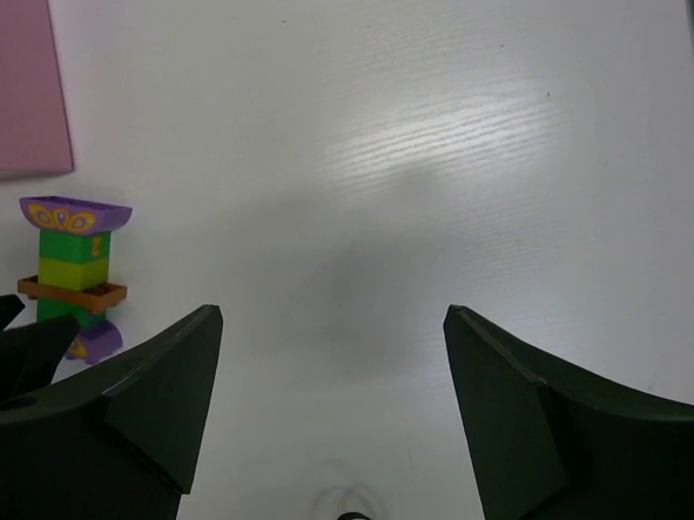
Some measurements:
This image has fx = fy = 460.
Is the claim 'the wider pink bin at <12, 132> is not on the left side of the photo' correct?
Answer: No.
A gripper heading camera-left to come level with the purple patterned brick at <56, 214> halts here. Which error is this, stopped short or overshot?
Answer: Stopped short.
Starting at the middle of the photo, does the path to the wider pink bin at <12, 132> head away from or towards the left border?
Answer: Towards.
